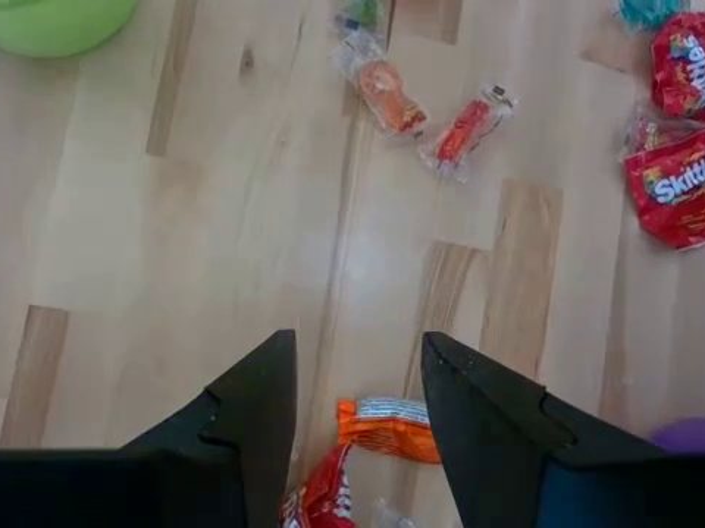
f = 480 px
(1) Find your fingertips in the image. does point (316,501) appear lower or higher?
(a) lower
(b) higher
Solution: (a)
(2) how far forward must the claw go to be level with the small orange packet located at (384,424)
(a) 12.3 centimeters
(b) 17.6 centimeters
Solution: (a)
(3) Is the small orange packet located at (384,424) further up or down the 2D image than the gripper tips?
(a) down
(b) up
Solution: (a)
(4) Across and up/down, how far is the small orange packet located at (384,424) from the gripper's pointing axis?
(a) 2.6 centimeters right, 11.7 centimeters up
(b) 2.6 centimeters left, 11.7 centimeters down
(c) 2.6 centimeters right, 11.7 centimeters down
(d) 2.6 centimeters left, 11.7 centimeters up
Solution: (c)
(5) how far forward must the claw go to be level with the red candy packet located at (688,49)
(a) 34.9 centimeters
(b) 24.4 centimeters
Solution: (b)
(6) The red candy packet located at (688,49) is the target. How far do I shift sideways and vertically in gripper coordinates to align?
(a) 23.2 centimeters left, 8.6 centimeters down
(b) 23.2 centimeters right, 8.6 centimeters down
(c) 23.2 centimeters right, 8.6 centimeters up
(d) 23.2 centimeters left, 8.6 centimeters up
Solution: (c)
